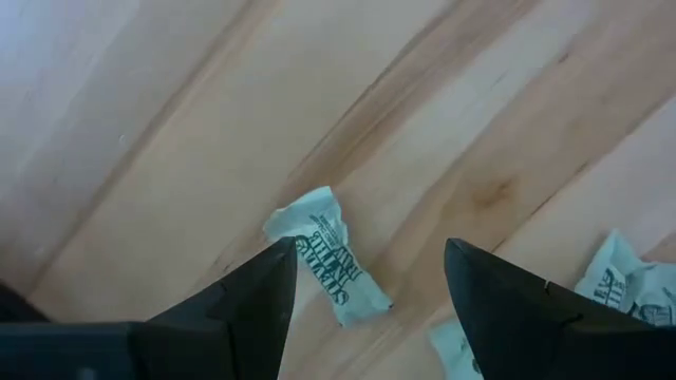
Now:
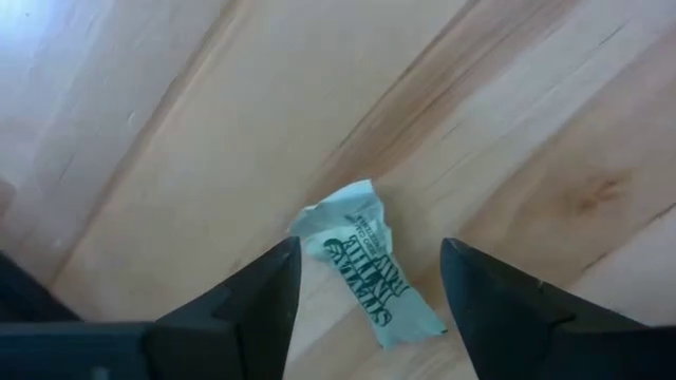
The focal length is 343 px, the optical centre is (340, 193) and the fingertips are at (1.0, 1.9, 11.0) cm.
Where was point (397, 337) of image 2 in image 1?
[353, 313]
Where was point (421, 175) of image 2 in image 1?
[369, 182]
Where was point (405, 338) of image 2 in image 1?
[359, 313]
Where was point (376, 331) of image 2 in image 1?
[336, 309]
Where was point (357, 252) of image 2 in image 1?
[320, 245]
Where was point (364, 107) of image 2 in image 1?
[325, 128]
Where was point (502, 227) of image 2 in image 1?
[432, 221]
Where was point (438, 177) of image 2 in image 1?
[382, 183]
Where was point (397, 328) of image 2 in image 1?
[353, 306]
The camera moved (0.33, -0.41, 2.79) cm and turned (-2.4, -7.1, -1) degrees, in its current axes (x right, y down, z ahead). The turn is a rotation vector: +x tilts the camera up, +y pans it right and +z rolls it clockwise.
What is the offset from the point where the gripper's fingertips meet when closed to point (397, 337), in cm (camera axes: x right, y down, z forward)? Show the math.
Same point in image 1: (353, 313)
Lens distortion: small
Without the rotation = (353, 313) rotated by (2.4, 7.1, 1) degrees = (394, 299)
Parallax in y = 299 − 337 = -38 px
Pixels from centre = 299 − 193 = 106 px
Depth = (focal length × move down − pixels from centre × move ahead) ÷ parallax = (343 × (-0.41) − 106 × 2.79) ÷ (-38) = (-140.63 − 295.74) ÷ (-38) = -436.37 ÷ (-38) = 11.5 cm
Right of the camera = (x − centre x) × depth ÷ focal length = (397 − 340) × 11.5 ÷ 343 = 1.9 cm
Down from the camera = (y − centre y) × depth ÷ focal length = (337 − 193) × 11.5 ÷ 343 = 4.8 cm
Offset = (right, down, depth) − fingertips = (1.9, 4.8, 11.5) − (1.0, 1.9, 11.0) = (0.9, 2.9, 0.5) cm
Is that point where the fingertips would close? no
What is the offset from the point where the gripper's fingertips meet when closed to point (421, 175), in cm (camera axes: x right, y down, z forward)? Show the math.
Same point in image 1: (369, 182)
Lens distortion: small
Without the rotation = (369, 182) rotated by (2.4, 7.1, 1) degrees = (413, 168)
Parallax in x = 413 − 421 = -8 px, too small to triangulate
Depth by eye ≈ 10.8 cm
Right of the camera = (x − centre x) × depth ÷ focal length = (421 − 340) × 10.8 ÷ 343 = 2.6 cm
Down from the camera = (y − centre y) × depth ÷ focal length = (175 − 193) × 10.8 ÷ 343 = -0.6 cm
Offset = (right, down, depth) − fingertips = (2.6, -0.6, 10.8) − (1.0, 1.9, 11.0) = (1.6, -2.5, -0.2) cm
Is that point where the fingertips would close? no
